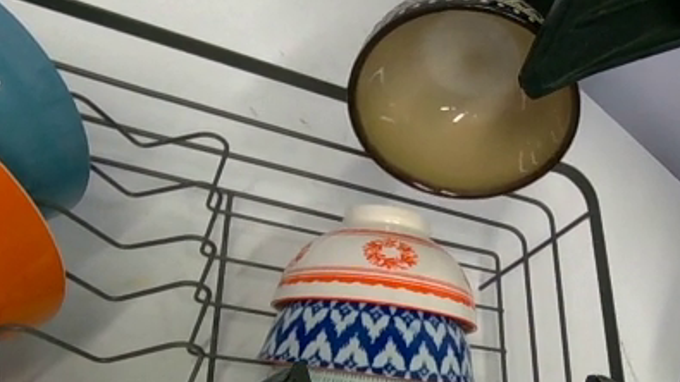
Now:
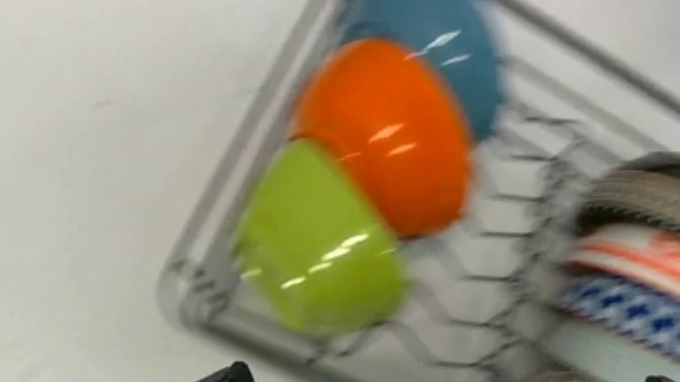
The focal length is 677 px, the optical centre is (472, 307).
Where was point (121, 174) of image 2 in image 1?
out of view
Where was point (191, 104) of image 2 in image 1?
out of view
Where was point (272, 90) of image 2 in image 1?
out of view
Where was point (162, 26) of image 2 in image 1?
out of view
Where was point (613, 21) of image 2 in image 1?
[268, 23]
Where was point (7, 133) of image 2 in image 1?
out of view
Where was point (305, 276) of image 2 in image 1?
out of view
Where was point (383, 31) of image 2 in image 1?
out of view
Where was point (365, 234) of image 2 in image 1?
out of view
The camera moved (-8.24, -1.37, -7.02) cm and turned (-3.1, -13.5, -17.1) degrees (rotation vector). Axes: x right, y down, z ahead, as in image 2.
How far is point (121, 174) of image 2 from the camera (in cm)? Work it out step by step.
In image 1: out of view, so can't triangulate
Estimated depth ≈ 40.2 cm
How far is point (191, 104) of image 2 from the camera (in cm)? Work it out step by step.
In image 1: out of view, so can't triangulate
Estimated depth ≈ 42.6 cm
